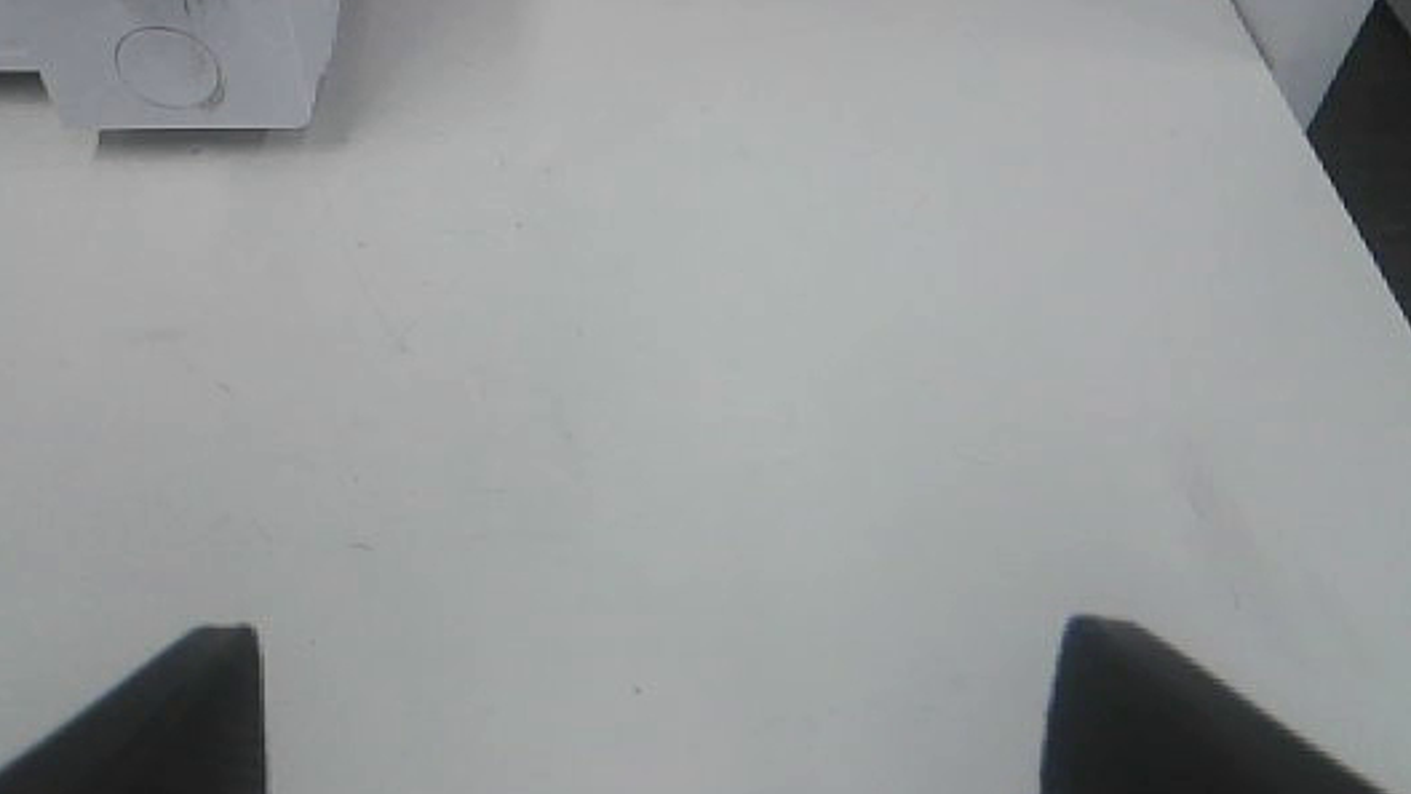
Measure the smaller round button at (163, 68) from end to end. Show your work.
Real span ≈ 3.6 cm
Edge pixels: (118, 68), (220, 68)
Span in the image = 220 - 118 = 102 px
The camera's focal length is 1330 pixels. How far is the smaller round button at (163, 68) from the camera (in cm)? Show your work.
Distance = focal length × real span / span in the image = 1330 × 3.6 / 102 = 46.9 cm
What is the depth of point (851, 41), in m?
0.580
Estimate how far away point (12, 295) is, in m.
0.473
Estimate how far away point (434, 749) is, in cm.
36.9
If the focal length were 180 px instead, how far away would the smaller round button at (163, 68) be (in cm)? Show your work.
Distance = focal length × real span / span in the image = 180 × 3.6 / 102 = 6.4 cm
